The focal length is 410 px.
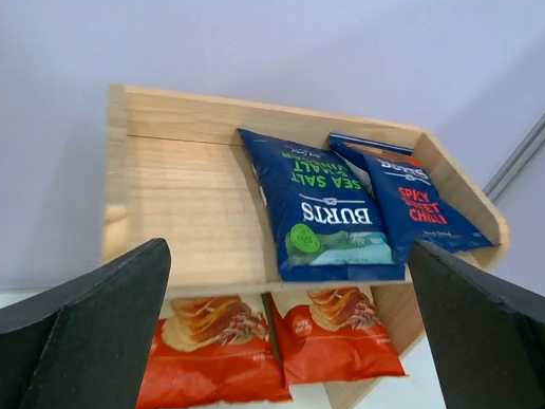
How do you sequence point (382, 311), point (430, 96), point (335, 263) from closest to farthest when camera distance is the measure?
point (335, 263)
point (382, 311)
point (430, 96)

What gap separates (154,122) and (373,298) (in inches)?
16.14

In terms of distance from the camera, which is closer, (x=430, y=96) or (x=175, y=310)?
(x=175, y=310)

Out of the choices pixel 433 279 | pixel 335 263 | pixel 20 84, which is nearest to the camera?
pixel 433 279

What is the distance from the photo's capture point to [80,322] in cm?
8.9

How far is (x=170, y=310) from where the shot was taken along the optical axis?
49.2cm

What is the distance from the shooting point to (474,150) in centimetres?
81.0

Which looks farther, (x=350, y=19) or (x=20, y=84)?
(x=350, y=19)

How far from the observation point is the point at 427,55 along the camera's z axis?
0.612 m

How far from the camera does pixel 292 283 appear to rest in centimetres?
35.3

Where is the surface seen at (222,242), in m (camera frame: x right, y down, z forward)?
(-0.044, 0.033, 0.365)

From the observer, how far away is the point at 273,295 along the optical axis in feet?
1.783

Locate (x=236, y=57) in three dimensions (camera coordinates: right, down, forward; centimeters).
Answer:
(-4.7, -19.0, 53.2)

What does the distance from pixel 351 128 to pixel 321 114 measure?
45mm

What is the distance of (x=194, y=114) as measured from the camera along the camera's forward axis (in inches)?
17.02

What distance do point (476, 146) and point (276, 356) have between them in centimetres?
59.2

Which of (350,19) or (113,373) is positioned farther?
(350,19)

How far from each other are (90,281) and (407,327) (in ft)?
1.742

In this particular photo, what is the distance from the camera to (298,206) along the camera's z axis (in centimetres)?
37.5

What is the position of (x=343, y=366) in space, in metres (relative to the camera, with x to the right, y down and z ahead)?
(0.089, 0.202, 0.514)

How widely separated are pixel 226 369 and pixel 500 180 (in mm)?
729

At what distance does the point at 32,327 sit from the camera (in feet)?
0.242

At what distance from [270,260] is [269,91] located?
30.0 centimetres
